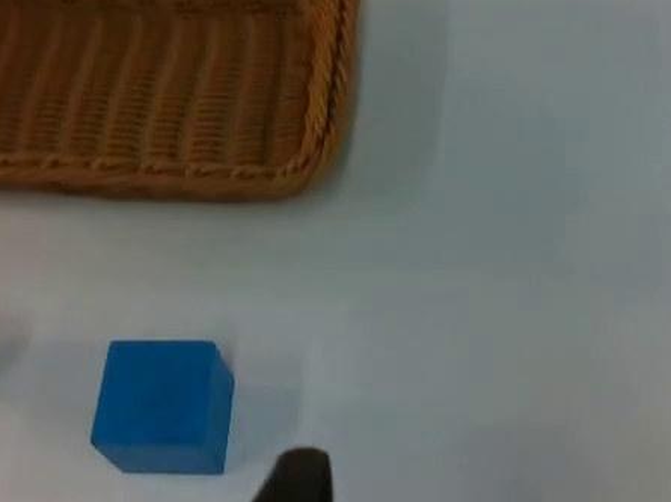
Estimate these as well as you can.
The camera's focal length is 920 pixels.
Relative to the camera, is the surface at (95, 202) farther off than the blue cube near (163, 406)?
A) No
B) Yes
B

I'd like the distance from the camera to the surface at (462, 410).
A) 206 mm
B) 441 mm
B

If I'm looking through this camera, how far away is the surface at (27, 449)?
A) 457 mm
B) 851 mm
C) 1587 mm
A

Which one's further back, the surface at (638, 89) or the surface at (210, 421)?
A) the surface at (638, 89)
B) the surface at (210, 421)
A

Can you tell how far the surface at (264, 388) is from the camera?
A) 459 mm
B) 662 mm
A

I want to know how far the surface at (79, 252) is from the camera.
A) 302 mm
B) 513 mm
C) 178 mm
B

